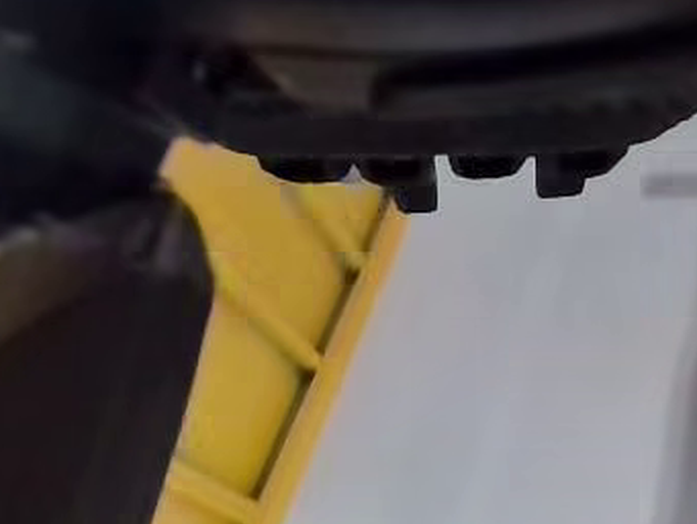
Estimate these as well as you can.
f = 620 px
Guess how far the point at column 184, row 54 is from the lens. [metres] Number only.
0.058

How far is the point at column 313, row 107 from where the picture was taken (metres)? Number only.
0.064

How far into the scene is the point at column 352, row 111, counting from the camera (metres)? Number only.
0.064

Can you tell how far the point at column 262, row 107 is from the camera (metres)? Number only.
0.063

